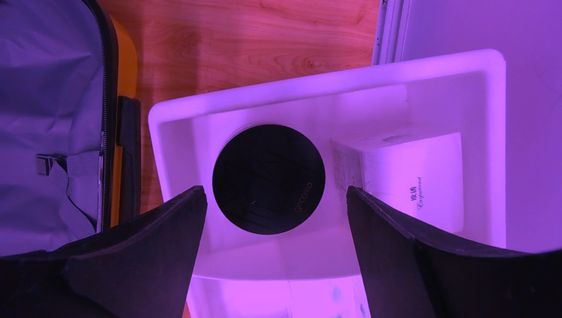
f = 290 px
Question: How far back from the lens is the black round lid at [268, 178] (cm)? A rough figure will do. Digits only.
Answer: 16

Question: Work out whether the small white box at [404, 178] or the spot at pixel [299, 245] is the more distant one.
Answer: spot at pixel [299, 245]

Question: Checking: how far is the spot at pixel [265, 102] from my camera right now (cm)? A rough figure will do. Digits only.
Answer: 13

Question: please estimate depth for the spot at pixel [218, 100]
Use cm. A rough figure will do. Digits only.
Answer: 13

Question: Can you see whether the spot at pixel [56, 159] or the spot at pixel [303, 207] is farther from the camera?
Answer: spot at pixel [56, 159]

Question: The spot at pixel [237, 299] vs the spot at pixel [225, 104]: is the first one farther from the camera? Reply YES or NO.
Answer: YES.

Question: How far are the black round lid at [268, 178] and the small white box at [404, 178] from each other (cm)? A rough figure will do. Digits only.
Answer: 7

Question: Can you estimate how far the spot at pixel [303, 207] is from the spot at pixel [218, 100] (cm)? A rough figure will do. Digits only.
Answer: 8

